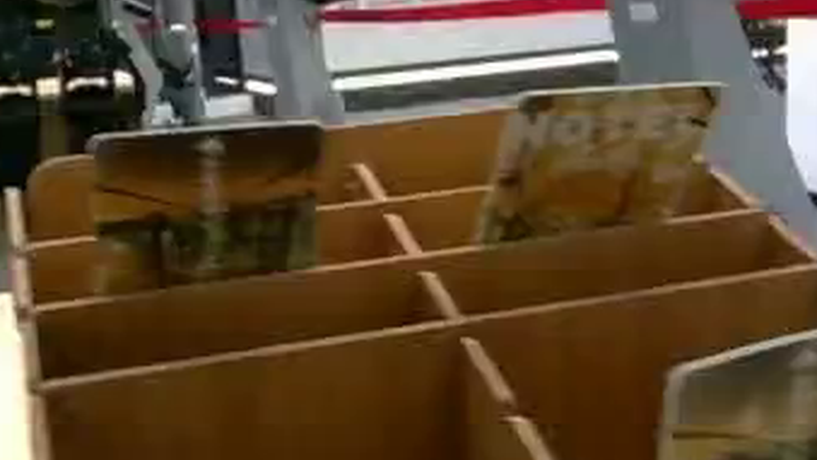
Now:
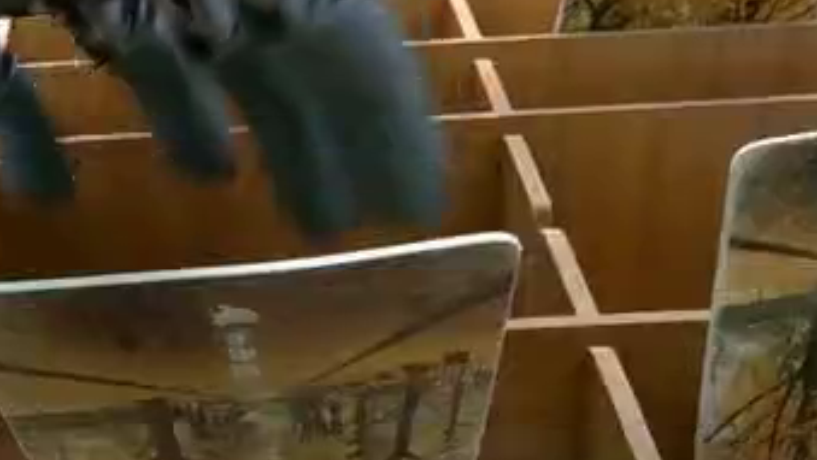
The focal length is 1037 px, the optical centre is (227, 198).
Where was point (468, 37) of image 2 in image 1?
[410, 252]
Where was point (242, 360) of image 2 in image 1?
out of view
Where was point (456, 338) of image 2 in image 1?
out of view
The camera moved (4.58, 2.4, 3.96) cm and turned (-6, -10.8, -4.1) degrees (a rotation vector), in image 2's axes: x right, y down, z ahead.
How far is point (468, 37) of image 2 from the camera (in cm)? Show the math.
In image 1: (410, 252)
Lens distortion: small
Corrected for the turn = (410, 252) rotated by (6, 10.8, 4.1) degrees = (620, 164)
Shift in x = 620 - 468 = 152 px
Pixels from centre = 620 - 227 = 393 px
Depth = (focal length * move right - pixels from centre * move ahead) / shift = (1037 * 4.58 - 393 * 3.96) / 152 = (4749.46 - 1556.28) / 152 = 3193.18 / 152 = 21.0 cm
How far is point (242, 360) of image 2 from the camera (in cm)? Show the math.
In image 1: out of view, so can't triangulate
Depth ~ 10.2 cm
